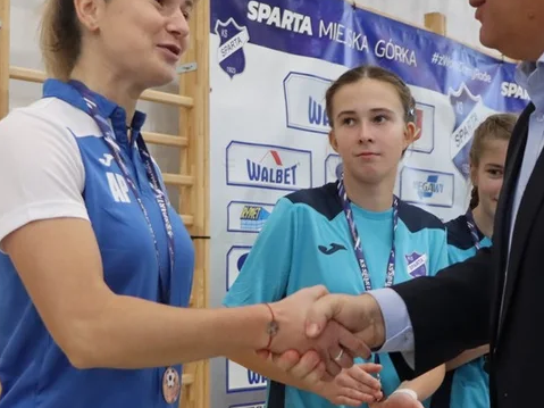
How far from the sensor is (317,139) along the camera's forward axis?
425 cm

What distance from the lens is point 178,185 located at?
3.70m

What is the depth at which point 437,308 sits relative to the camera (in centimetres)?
170

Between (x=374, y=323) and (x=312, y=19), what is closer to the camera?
(x=374, y=323)

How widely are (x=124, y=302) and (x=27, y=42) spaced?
2289mm

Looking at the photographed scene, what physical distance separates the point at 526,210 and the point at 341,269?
1089 millimetres

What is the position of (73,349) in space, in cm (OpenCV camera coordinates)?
(-29, 21, 125)

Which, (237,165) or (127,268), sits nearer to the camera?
(127,268)

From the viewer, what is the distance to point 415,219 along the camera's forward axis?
2503 mm

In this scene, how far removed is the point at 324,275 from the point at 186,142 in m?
1.60

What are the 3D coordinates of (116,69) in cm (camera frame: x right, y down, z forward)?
(-28, -24, 157)

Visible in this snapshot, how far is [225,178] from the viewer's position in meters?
3.79

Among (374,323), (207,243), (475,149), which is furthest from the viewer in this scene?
(207,243)

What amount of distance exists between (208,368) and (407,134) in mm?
1471

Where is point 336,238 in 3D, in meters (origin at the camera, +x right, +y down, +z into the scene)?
(0.16, 0.09, 2.25)

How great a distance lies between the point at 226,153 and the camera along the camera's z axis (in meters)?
3.80

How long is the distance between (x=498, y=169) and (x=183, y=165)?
1389mm

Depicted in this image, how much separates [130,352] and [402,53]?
3815mm

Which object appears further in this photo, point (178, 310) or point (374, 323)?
point (374, 323)

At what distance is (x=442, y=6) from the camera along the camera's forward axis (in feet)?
18.7

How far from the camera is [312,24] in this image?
4.24 m

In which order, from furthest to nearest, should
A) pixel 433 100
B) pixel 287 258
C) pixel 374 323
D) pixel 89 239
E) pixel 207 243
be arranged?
1. pixel 433 100
2. pixel 207 243
3. pixel 287 258
4. pixel 374 323
5. pixel 89 239

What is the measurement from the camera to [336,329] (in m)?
1.82
